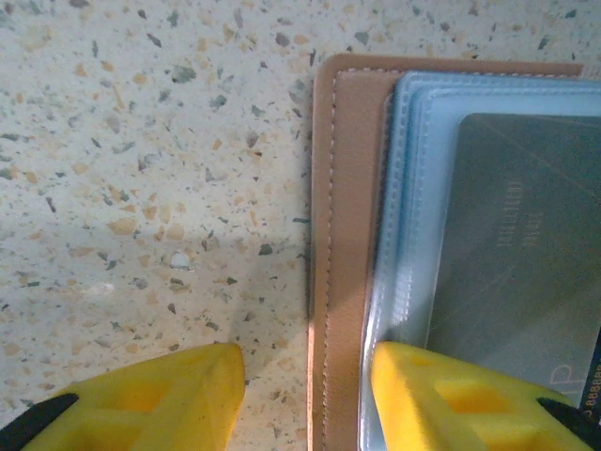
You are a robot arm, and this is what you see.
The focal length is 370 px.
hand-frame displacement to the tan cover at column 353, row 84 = right: 1 cm, then up: 6 cm, then forward: 1 cm
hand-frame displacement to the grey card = right: 5 cm, then up: 2 cm, then back: 0 cm
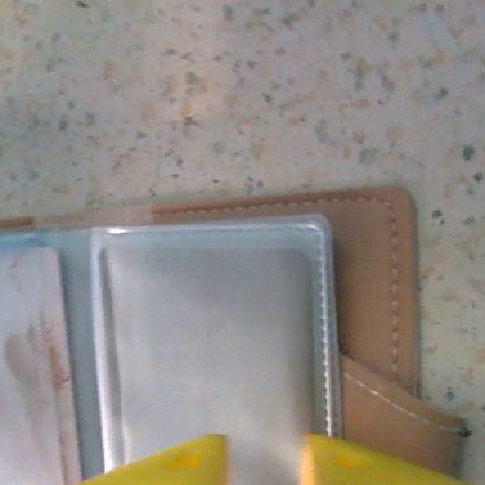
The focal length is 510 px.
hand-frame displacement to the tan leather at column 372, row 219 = right: 2 cm, then up: 4 cm, then forward: 2 cm
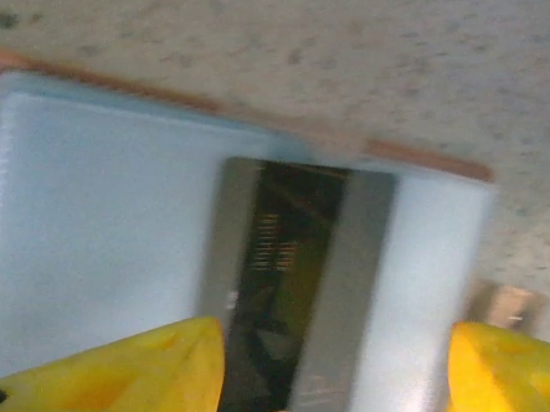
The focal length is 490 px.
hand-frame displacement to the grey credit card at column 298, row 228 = left: 1 cm, then up: 0 cm, then forward: 4 cm
